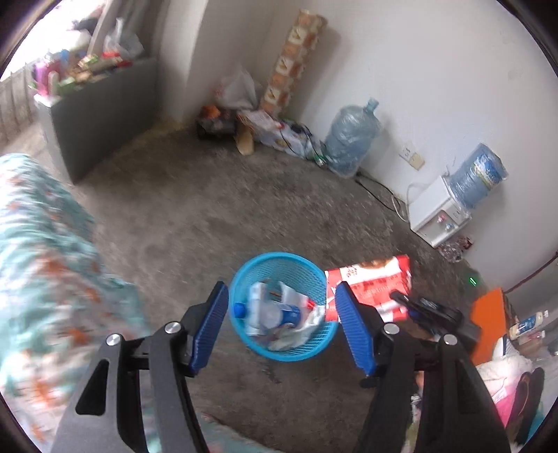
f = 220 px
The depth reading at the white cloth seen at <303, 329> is forty-eight centimetres.
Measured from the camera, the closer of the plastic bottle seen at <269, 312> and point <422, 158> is the plastic bottle seen at <269, 312>.
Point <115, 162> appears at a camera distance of seventy-three centimetres.
